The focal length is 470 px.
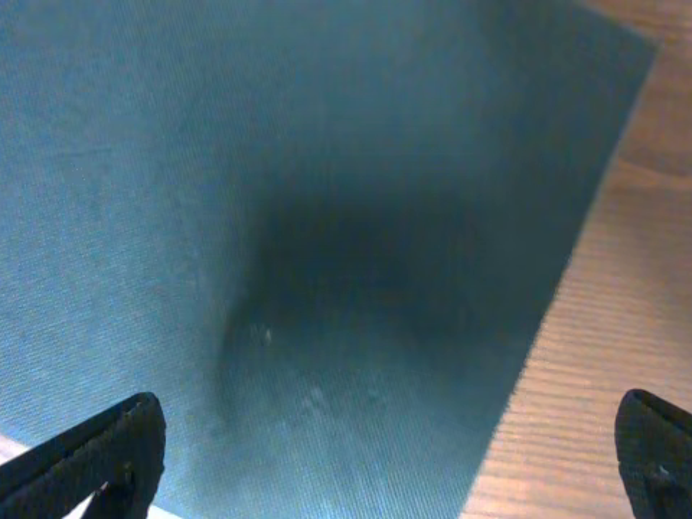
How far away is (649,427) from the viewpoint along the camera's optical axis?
7.7 cm

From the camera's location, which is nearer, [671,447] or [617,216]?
[671,447]

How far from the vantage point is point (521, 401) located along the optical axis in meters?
0.223

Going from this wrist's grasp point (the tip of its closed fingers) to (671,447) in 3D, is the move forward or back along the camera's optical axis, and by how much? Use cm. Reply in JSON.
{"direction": "back", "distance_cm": 2.4}

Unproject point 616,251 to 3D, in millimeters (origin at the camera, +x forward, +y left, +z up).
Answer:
(220, -134, 4)

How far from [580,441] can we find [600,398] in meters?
0.024

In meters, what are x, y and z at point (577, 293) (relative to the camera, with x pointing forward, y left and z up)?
(0.221, -0.114, -0.017)

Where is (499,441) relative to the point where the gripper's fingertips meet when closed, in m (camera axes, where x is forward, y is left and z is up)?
(0.129, -0.068, -0.055)

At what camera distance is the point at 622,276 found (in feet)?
0.723

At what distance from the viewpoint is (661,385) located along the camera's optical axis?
221 mm

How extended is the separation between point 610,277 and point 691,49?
0.396 feet

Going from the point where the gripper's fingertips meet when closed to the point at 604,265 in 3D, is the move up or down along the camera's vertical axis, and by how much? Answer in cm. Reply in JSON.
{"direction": "up", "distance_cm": 3.1}

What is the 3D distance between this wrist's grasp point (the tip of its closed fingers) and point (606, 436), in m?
0.184

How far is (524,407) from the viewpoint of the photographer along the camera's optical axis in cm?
22.3

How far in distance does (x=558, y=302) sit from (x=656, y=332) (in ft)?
0.173

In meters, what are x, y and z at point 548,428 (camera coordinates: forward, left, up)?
(0.223, -0.100, -0.084)

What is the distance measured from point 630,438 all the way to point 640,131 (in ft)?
0.623

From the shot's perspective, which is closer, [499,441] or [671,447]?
[671,447]

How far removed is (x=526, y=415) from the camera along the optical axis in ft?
0.732

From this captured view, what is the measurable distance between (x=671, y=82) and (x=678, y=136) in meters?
0.027

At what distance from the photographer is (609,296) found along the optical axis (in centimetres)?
22.1

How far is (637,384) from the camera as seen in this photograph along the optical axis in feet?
0.725

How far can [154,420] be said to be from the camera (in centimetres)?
9.8
